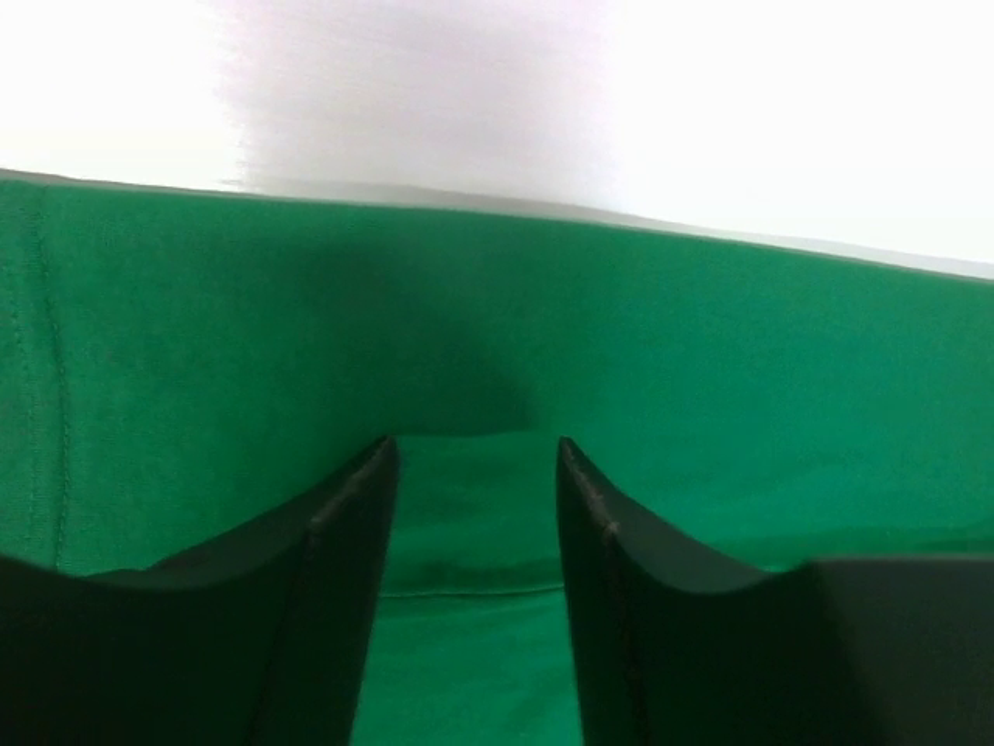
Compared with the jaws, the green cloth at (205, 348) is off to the left.
